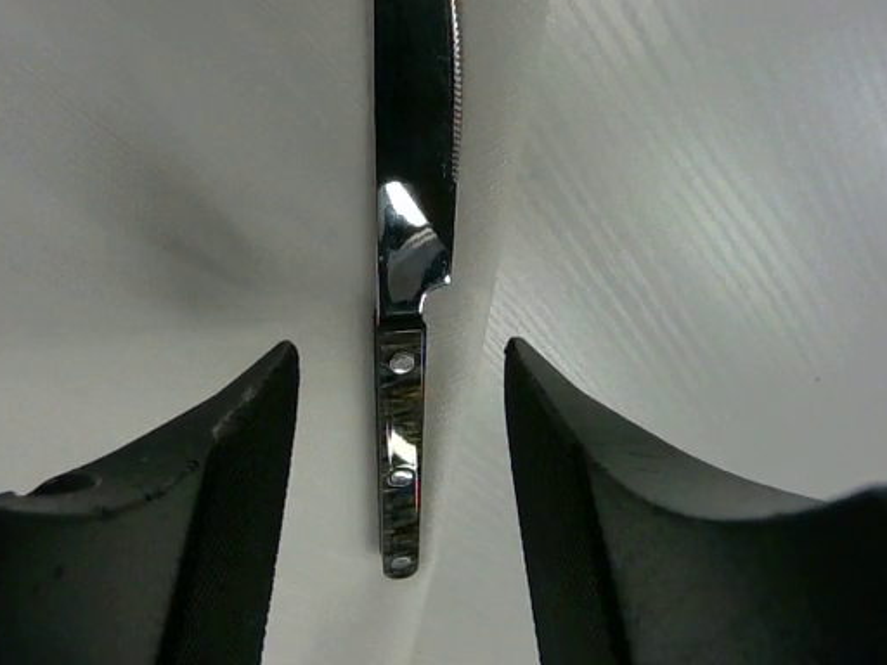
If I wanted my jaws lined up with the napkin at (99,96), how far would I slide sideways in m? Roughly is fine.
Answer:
left 0.05
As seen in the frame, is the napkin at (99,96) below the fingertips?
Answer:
no
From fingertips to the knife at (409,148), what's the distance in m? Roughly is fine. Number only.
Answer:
0.04
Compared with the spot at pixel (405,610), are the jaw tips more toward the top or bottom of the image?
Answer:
top
